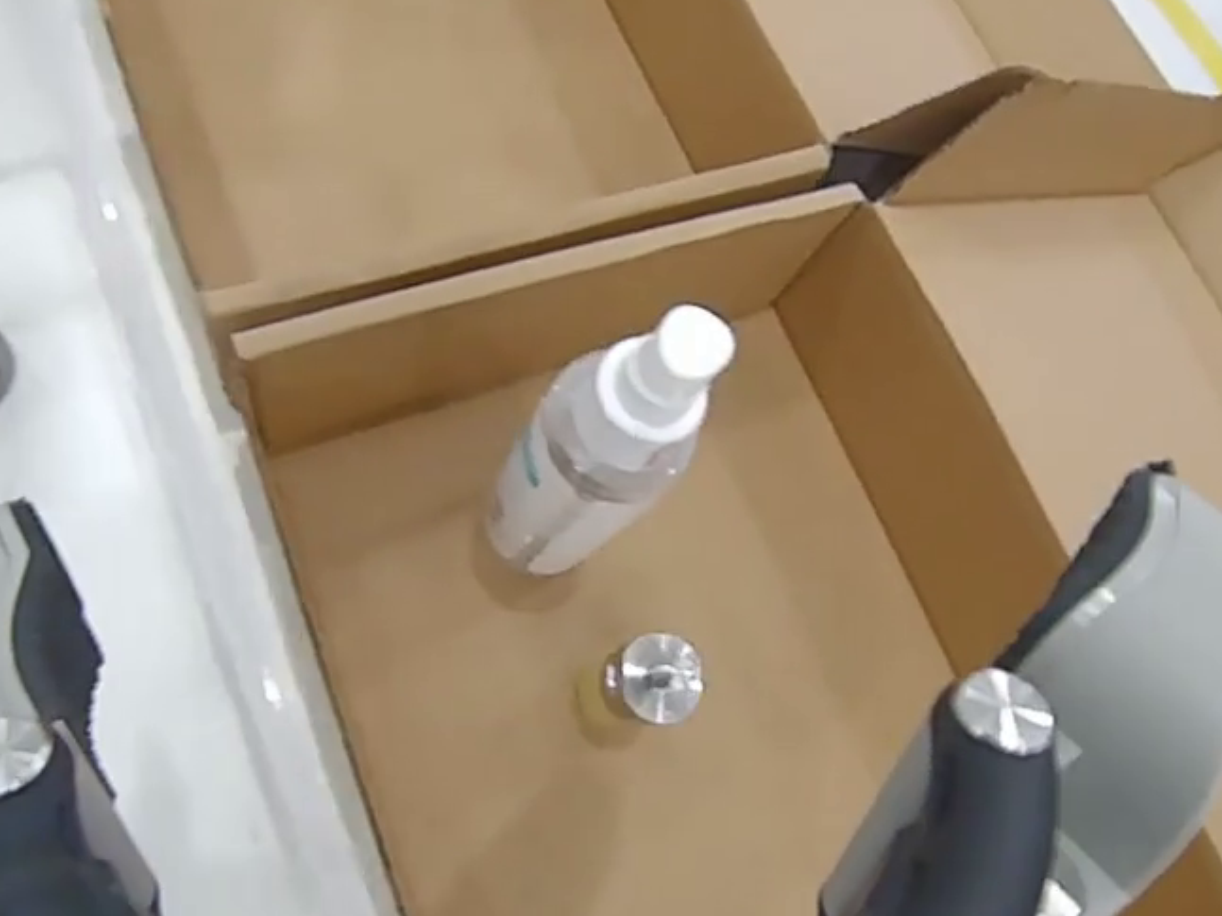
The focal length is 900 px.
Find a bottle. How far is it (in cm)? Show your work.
Location: (603, 437)
Edges: (544, 397), (676, 479)
Size in the image = √((676 − 544)² + (479 − 397)²) = 155 px
Physical size ≈ 3.8 cm
Distance from the camera = focal length × physical size / size in the image = 900 × 3.8 / 155 = 22.1 cm
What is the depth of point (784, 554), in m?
0.320
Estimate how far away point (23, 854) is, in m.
0.075
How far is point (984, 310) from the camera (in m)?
0.298
